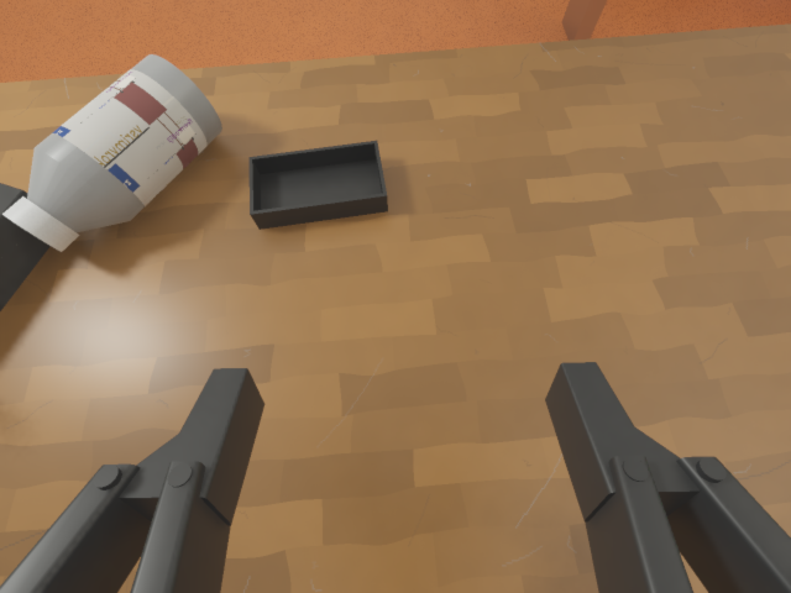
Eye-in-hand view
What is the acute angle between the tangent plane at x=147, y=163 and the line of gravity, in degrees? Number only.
14

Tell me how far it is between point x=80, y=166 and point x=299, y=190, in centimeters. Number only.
11.4

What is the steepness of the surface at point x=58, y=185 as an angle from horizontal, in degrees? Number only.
42

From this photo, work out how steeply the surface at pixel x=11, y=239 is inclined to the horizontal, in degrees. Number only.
90

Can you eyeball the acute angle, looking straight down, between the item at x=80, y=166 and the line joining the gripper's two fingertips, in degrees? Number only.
57

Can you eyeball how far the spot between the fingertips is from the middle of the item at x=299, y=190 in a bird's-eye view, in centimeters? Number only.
15.1

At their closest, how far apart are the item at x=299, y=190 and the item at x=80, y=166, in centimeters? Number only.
3.1

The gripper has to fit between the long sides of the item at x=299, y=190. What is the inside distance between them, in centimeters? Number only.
3.9

